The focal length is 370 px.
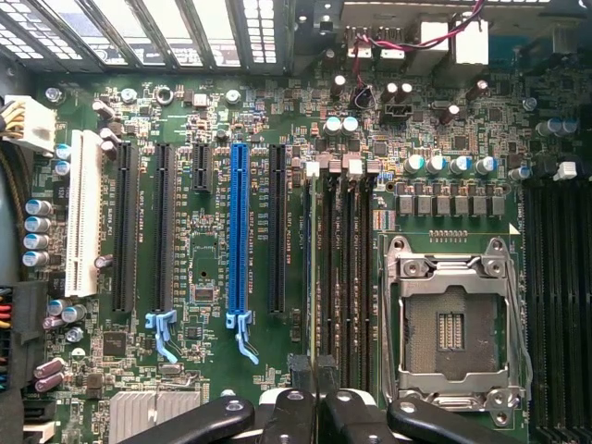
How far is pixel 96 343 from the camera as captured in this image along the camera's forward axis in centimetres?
19.6

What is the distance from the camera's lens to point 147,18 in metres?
0.158

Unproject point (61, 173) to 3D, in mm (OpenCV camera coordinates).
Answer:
(-126, -28, 194)

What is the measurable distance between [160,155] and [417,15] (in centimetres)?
15.1

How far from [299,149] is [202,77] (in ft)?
0.227

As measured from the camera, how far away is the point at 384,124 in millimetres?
208

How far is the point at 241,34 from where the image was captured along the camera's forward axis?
0.551 feet

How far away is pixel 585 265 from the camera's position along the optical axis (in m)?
0.205

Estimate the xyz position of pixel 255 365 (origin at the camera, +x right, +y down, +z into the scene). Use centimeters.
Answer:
(-2.1, 7.6, 19.7)

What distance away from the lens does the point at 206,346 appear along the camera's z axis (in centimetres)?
19.7

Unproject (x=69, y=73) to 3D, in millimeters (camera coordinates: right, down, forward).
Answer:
(-128, -87, 204)

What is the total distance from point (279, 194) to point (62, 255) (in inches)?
4.88

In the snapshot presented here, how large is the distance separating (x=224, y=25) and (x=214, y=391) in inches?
7.24

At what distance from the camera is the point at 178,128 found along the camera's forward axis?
8.05 inches

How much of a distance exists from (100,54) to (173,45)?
4.2cm

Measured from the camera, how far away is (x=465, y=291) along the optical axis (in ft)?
0.656

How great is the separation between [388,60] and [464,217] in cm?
9.7

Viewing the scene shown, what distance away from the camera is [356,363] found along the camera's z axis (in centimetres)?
19.6
